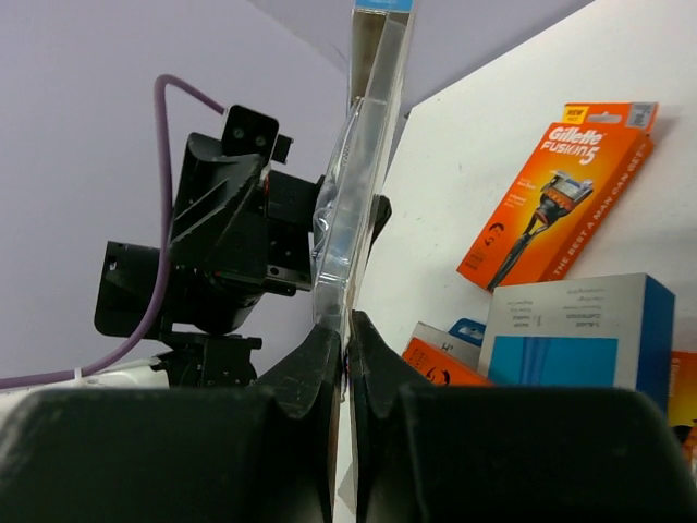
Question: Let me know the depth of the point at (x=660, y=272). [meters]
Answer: 0.30 meters

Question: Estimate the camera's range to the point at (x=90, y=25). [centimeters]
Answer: 58 centimeters

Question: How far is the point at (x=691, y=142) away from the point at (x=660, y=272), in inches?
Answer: 4 inches

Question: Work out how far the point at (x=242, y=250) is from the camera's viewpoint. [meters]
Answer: 0.26 meters

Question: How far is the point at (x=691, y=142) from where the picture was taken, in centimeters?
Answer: 32 centimeters

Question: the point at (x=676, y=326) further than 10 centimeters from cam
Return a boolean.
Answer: true

